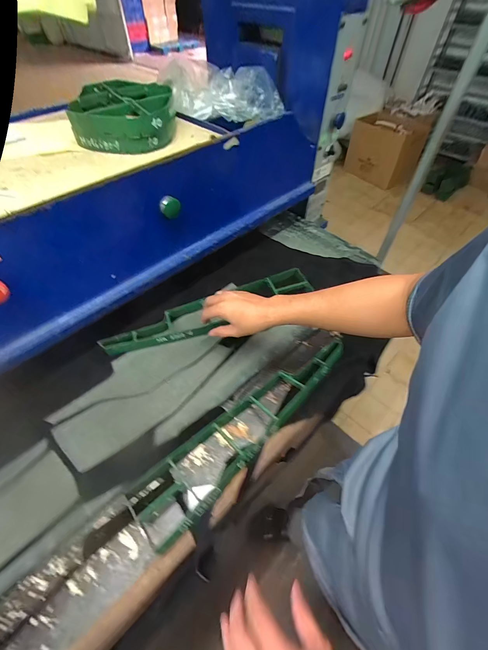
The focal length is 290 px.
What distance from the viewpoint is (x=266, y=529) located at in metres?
1.136

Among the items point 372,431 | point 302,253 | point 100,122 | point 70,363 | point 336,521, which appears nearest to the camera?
point 336,521

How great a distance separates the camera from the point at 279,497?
3.877 feet

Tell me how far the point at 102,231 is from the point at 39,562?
0.535 m

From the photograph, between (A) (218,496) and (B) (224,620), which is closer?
(B) (224,620)

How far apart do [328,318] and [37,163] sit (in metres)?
0.594

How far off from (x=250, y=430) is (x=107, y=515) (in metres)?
0.272

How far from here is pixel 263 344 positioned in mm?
644

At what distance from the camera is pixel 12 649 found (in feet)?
1.256

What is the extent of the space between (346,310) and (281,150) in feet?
1.717

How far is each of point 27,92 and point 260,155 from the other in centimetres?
153.1

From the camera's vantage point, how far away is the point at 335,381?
0.613m

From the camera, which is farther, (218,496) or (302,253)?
(302,253)

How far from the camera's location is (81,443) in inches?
20.42

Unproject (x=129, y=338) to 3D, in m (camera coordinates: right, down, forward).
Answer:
(-0.245, 0.030, 0.621)

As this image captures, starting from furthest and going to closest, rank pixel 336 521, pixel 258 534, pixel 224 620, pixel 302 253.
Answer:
1. pixel 258 534
2. pixel 302 253
3. pixel 336 521
4. pixel 224 620

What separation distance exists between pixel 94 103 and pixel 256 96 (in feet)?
1.231

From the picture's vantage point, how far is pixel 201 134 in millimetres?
597

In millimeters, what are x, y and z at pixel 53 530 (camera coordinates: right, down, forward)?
(-289, 313, 440)

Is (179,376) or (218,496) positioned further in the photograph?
(179,376)

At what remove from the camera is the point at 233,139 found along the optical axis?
0.597 metres

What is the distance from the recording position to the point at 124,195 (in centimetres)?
54.0

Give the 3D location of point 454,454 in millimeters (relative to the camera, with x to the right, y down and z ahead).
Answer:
(137, 84, 188)
